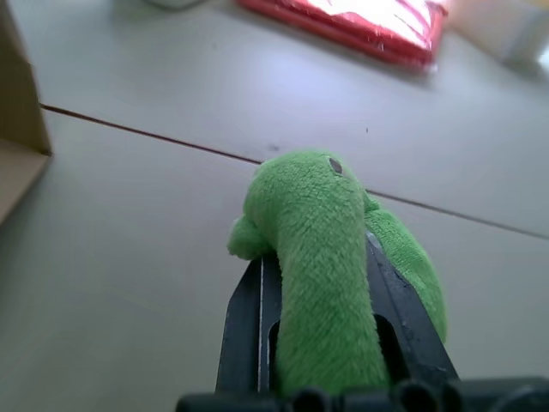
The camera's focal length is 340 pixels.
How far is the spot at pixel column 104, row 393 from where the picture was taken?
11.0cm

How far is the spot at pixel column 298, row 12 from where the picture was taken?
31.4cm

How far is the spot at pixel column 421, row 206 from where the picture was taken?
21.4cm

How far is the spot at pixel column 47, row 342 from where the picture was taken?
11.8cm

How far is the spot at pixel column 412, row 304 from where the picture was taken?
6.6cm

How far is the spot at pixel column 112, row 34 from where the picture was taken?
24.1cm

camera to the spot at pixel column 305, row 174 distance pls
7.4cm

